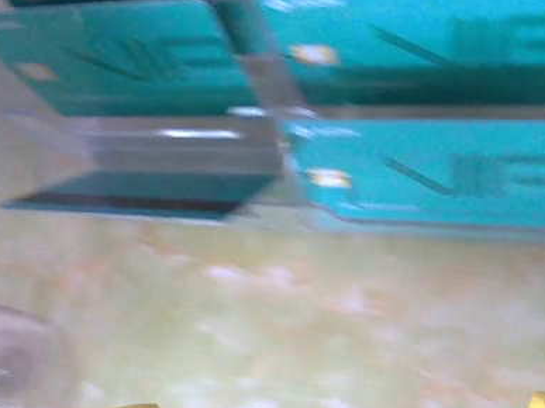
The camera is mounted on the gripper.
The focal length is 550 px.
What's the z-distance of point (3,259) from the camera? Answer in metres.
Around 0.256 m.
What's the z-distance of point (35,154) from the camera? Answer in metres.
Around 0.257 m.
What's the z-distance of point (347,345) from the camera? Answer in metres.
Around 0.197 m.
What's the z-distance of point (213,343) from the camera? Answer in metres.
Around 0.216 m.
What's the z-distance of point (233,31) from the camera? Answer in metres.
Around 0.159 m.
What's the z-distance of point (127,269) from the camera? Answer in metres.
Around 0.233 m.
